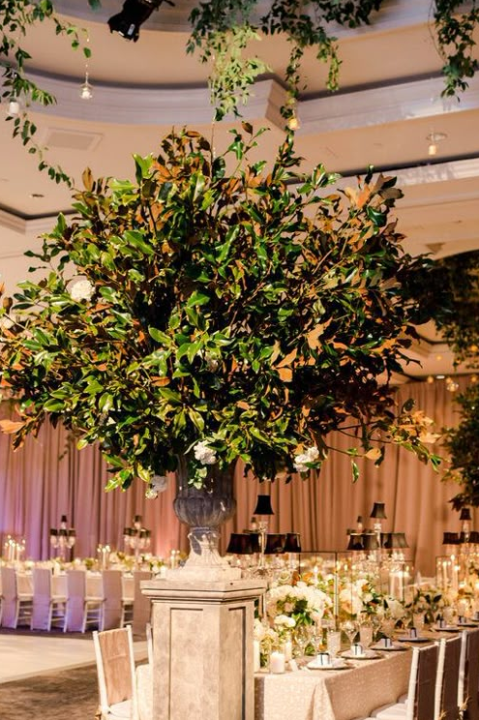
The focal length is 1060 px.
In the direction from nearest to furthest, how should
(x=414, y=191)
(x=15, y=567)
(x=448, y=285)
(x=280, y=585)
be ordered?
(x=280, y=585)
(x=414, y=191)
(x=448, y=285)
(x=15, y=567)

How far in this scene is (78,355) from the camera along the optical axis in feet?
13.7

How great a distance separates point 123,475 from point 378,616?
9.75 ft

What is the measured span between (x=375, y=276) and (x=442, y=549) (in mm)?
13272

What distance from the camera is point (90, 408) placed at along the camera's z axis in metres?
4.11

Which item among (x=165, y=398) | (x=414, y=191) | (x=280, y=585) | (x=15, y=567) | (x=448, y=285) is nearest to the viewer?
(x=165, y=398)

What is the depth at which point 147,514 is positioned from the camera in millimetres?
19095

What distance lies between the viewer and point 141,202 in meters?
4.23

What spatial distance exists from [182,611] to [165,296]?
4.35ft

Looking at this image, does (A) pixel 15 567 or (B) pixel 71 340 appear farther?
(A) pixel 15 567

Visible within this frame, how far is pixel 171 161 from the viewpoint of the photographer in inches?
171

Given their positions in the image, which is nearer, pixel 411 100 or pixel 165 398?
pixel 165 398

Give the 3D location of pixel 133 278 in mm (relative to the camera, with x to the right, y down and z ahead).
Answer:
(-408, -313, 4093)

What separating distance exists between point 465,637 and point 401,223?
12.1ft

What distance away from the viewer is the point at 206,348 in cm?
397

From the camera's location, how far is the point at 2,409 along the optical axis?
20072 mm

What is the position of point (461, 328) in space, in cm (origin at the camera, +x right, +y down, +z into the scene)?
(247, -35, 1178)

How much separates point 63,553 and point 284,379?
13.9 m

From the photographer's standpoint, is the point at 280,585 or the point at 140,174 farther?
the point at 280,585

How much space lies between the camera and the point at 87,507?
19617mm

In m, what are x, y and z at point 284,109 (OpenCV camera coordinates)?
(0.28, -1.54, 6.61)

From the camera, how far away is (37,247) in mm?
9257

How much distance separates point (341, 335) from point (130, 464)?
99 centimetres
